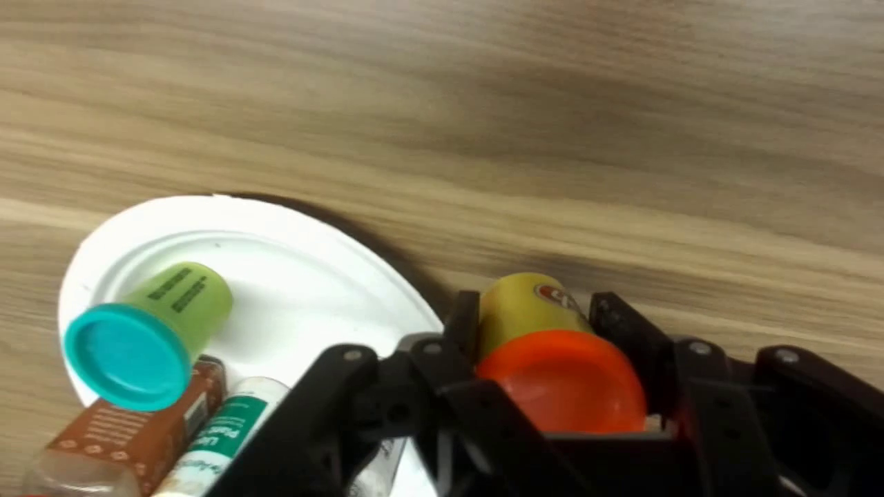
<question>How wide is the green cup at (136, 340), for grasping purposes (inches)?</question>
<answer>About 1.8 in.</answer>
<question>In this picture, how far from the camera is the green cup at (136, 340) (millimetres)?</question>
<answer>About 205 mm.</answer>
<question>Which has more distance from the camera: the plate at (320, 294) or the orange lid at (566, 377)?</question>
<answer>The plate.</answer>
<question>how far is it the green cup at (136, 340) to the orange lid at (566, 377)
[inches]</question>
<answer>About 6.7 in.</answer>
